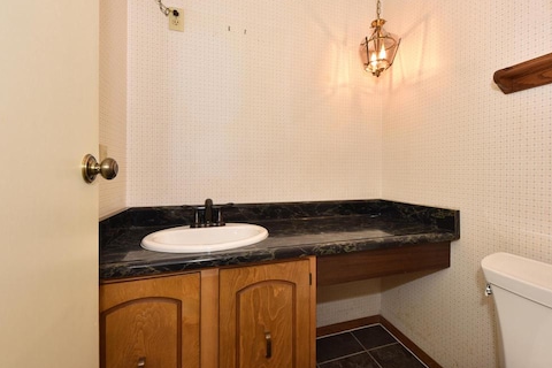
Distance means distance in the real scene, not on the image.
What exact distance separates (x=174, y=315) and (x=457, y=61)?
5.46 ft

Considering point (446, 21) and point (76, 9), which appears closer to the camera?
point (76, 9)

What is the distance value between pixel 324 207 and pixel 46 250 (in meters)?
1.34

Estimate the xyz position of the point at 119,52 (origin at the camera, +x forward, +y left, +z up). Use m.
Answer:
(1.20, 0.72, 0.62)

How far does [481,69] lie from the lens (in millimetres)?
1057

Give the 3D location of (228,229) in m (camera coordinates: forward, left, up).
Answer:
(1.33, 0.23, -0.22)

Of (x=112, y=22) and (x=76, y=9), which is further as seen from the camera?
(x=112, y=22)

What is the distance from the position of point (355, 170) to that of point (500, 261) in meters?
0.94

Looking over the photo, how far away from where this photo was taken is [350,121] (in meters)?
1.67

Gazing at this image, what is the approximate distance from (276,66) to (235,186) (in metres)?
0.77

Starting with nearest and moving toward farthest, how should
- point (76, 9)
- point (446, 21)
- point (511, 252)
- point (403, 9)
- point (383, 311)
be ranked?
point (76, 9), point (511, 252), point (446, 21), point (403, 9), point (383, 311)

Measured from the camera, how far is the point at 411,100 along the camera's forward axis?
1.46 meters

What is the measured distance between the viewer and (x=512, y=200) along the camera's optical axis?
973mm

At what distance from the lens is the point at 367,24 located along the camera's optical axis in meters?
1.64

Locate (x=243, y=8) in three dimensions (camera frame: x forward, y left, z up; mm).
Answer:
(1440, 184, 1037)

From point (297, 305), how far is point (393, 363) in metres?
0.87

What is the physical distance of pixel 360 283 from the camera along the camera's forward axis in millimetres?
1790

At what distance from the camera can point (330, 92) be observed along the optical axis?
5.28 feet

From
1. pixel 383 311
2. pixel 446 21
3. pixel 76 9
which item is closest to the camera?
pixel 76 9

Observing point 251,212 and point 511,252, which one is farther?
point 251,212

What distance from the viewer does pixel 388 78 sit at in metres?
1.64

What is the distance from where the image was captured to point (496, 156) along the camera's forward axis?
102 cm

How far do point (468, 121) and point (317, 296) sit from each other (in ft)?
4.42
